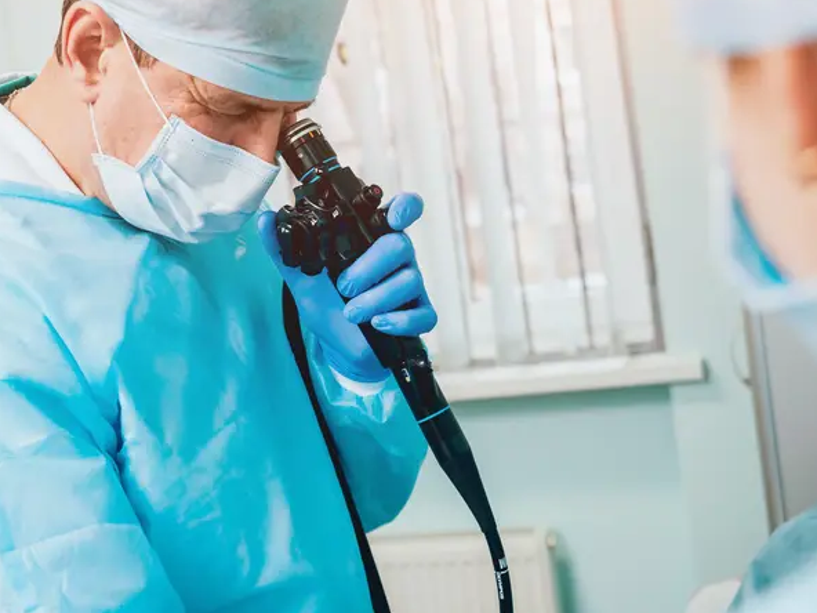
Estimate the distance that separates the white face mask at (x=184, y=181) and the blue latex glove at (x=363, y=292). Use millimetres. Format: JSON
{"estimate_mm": 156}
